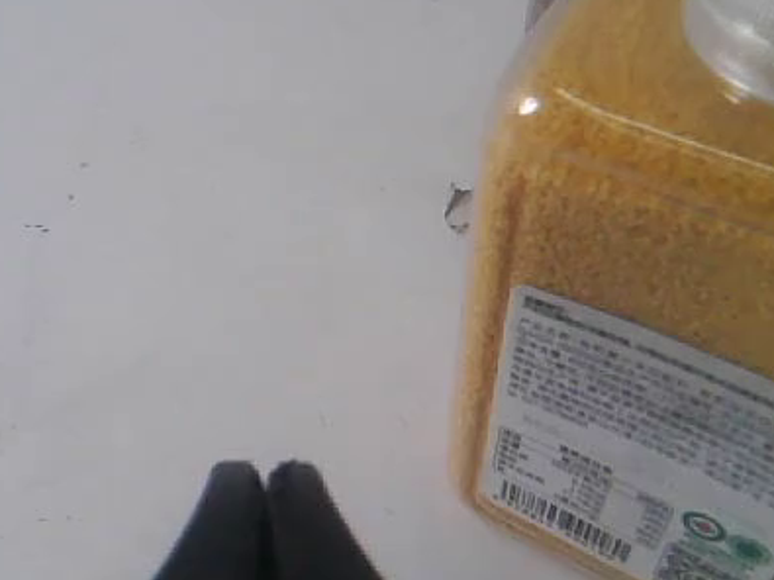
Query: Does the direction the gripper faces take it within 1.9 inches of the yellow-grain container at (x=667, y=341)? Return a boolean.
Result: False
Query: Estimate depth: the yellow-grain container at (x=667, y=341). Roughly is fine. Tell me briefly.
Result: Relative to the camera, the yellow-grain container at (x=667, y=341) sits at a depth of 6 inches.
